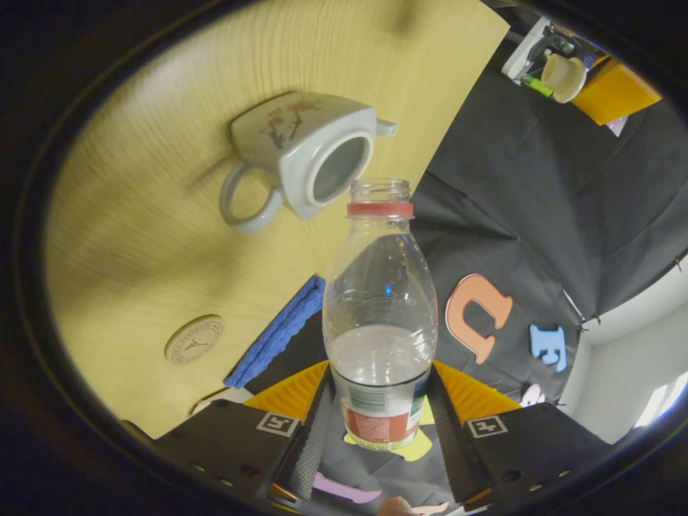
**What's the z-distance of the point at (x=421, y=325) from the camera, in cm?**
9.3 cm.

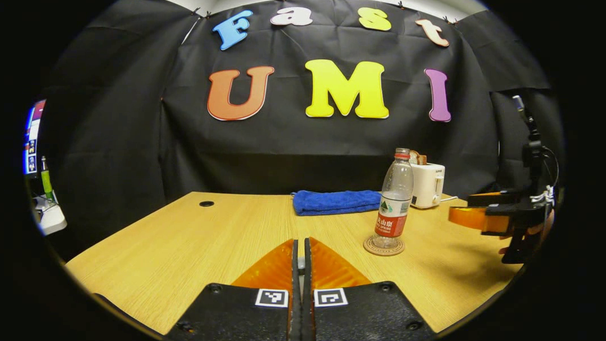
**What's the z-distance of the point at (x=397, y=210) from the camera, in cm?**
27.7 cm.

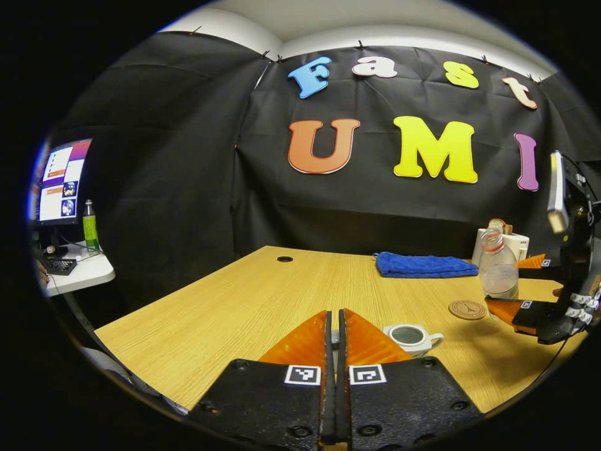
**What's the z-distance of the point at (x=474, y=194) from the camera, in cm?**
52.3 cm.

